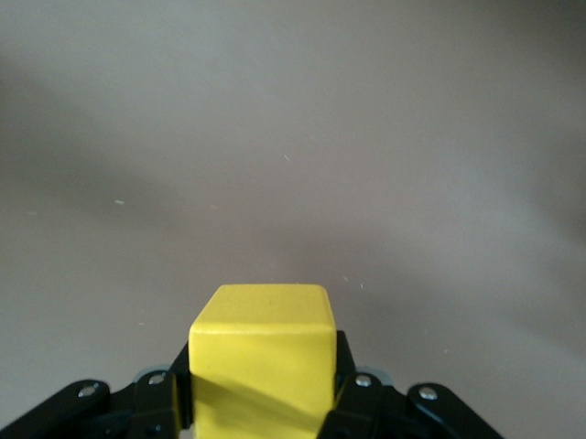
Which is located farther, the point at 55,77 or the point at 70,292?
the point at 70,292

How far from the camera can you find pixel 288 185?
0.39 m

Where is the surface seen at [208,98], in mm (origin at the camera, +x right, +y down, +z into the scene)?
(-92, -130, 375)

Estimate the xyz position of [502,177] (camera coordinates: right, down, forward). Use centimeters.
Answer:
(22.5, -4.7, 38.2)

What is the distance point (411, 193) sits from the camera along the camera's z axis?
1.274 ft

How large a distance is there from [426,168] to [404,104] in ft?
0.24

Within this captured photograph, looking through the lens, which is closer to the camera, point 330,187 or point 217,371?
point 217,371

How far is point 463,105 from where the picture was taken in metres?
0.37

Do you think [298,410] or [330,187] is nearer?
[298,410]

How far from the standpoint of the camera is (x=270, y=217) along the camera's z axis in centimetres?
39.8

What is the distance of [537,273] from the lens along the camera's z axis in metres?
0.40

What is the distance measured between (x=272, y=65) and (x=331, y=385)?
1.084 ft

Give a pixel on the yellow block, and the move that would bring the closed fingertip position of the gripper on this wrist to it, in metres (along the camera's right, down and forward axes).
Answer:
(261, 357), offset (-0.001, -0.013, -0.044)

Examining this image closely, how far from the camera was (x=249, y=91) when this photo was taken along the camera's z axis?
37.3cm

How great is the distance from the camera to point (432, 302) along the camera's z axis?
41.1 centimetres

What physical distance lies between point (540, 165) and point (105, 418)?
43.8 centimetres

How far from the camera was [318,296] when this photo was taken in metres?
0.15

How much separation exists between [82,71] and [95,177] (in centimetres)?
11.3
